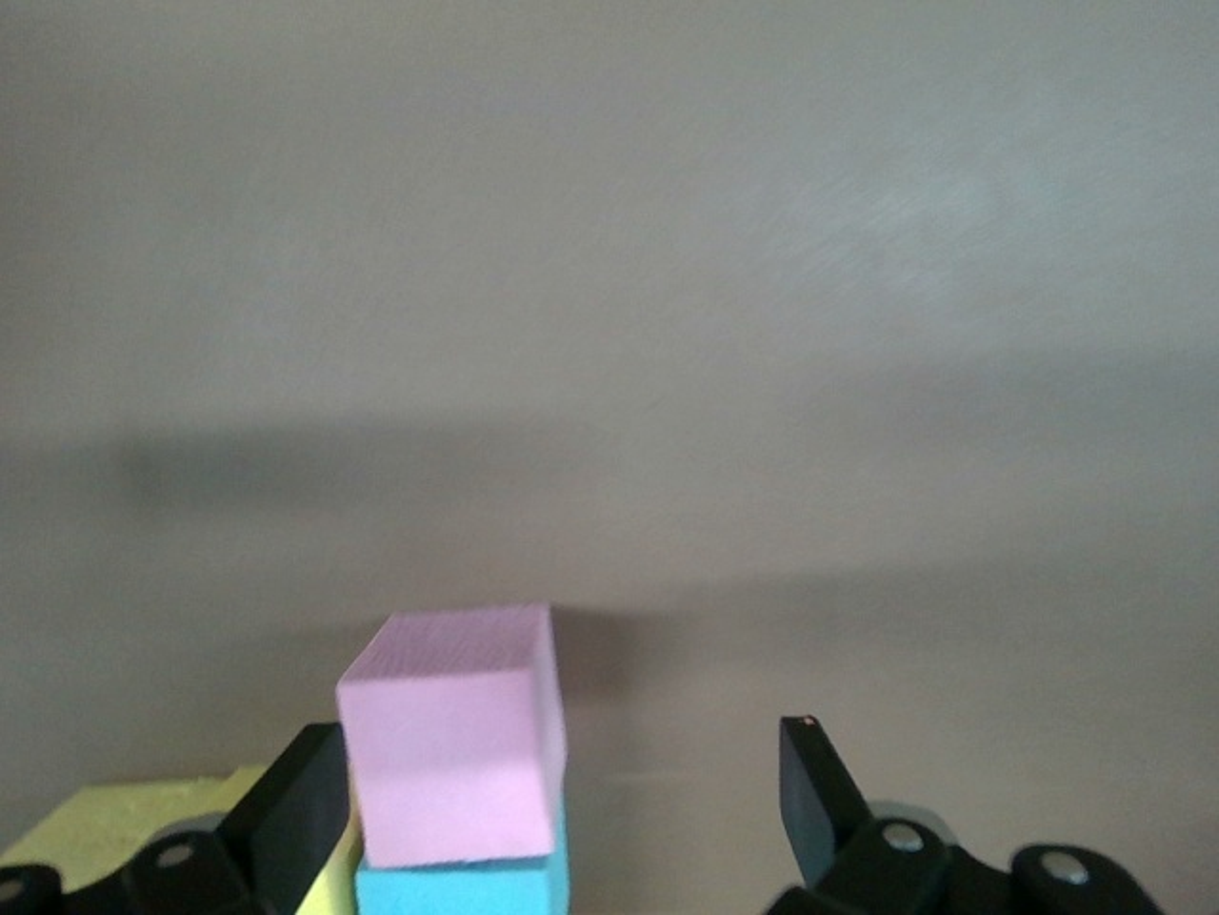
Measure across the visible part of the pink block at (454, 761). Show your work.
Physical span ≈ 8.2 cm
Opposite edges: (443, 613), (462, 860)
Span in the image = sqrt((462 - 443)^2 + (860 - 613)^2) = 248 px
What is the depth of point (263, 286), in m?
0.260
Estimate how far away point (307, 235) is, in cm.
25.7
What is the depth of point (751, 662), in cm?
28.4
